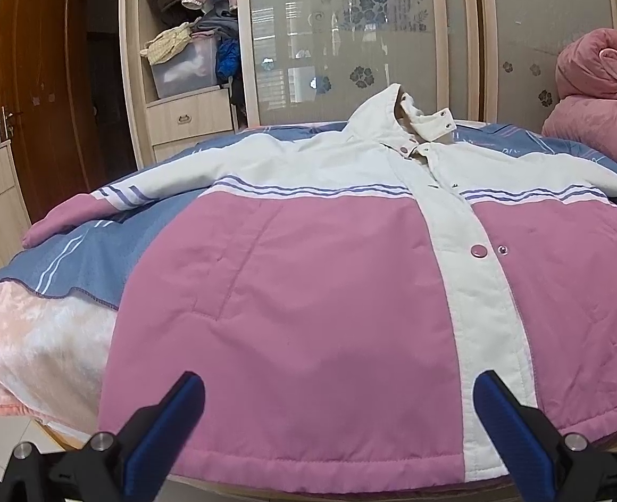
wardrobe in view: true
blue blanket visible: true
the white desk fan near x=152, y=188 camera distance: can't see any white desk fan
